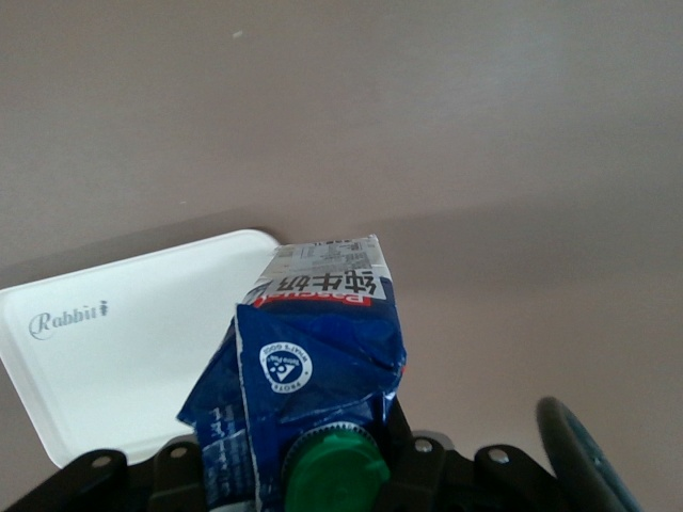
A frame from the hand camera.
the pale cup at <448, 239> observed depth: not visible
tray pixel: <129, 341>
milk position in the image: <320, 364>
